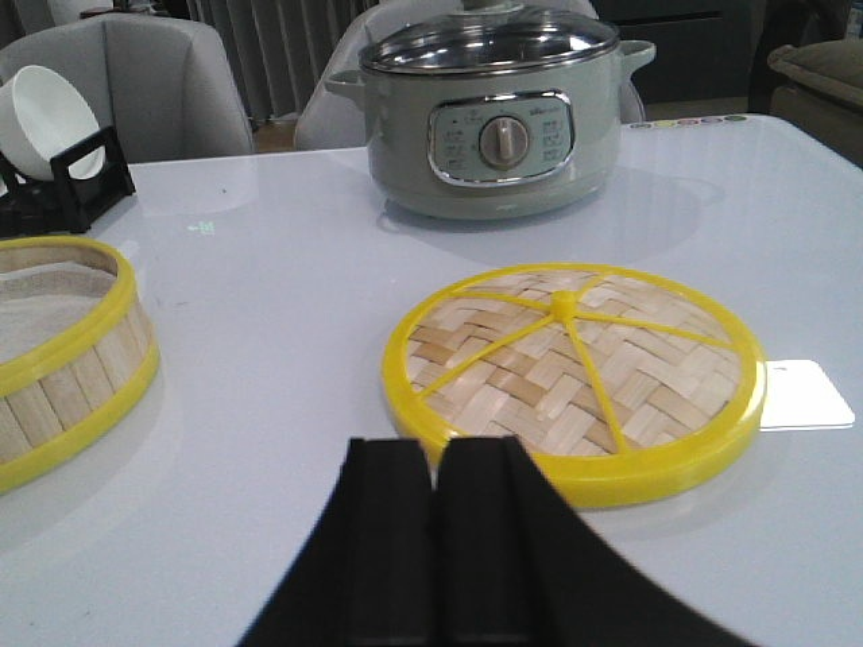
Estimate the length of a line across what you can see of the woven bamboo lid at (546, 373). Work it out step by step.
Actual span ≈ 21.1 cm
Edge pixels: (391, 337), (757, 423)
Span in pixels = √((757 - 391)² + (423 - 337)²) = 376 px
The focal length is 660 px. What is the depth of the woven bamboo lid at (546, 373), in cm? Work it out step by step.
Depth = focal length × actual span / span in pixels = 660 × 21.1 / 376 = 37.0 cm
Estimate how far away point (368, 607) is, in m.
0.074
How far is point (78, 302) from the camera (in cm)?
48.3
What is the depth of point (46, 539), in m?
0.331
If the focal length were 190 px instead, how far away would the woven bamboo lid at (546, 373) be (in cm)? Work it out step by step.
Depth = focal length × actual span / span in pixels = 190 × 21.1 / 376 = 10.7 cm
